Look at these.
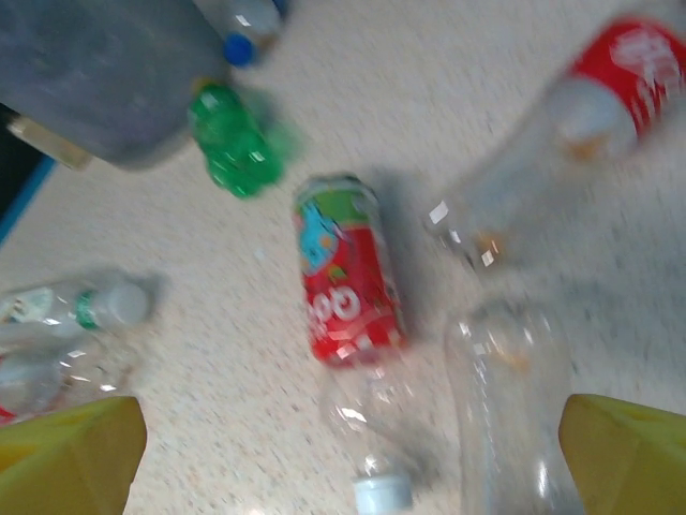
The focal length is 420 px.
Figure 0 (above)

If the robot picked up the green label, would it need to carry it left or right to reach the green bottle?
Right
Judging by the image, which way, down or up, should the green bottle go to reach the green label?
Down
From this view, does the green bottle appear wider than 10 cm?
No
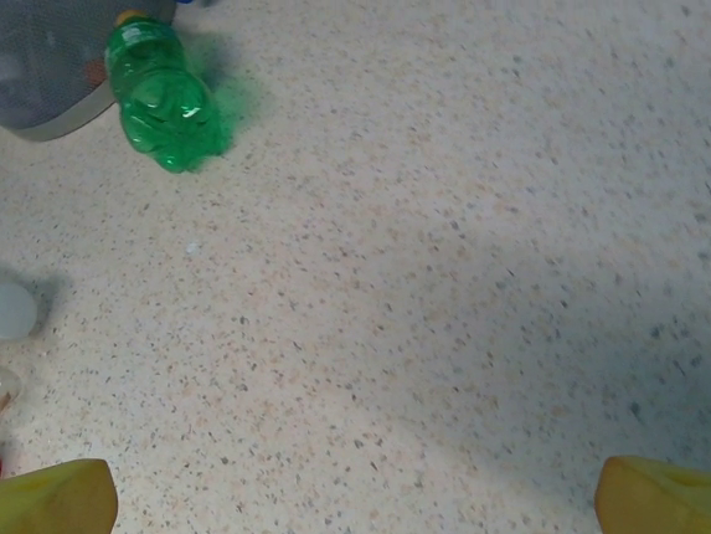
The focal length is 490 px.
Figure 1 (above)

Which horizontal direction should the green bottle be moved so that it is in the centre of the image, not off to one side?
Right
